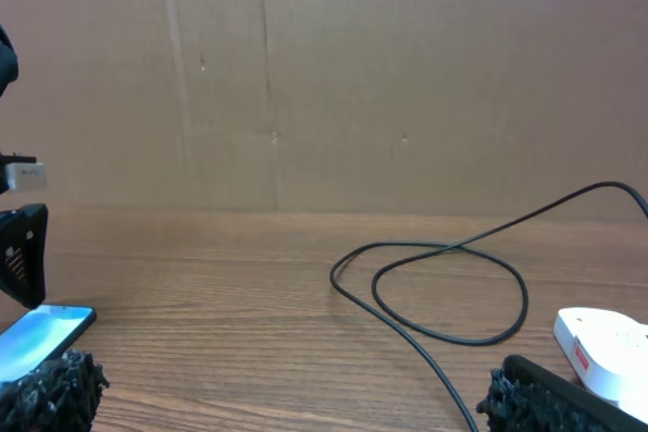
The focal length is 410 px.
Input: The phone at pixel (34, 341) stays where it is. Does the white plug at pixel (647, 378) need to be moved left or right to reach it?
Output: left
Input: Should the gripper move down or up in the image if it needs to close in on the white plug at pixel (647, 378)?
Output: down
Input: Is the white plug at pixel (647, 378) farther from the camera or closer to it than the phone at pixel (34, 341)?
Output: closer
